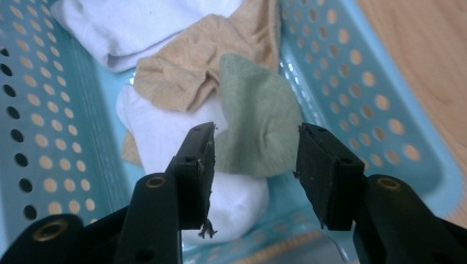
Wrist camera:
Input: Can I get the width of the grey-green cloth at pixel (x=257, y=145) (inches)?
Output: 2 in
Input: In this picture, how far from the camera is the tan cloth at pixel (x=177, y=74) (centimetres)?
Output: 19 cm
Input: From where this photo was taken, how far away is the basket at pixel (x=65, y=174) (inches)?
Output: 6 in
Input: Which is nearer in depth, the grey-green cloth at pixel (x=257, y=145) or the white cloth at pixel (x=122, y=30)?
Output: the grey-green cloth
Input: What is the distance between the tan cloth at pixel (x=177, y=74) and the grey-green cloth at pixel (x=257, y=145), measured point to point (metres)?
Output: 0.09 m
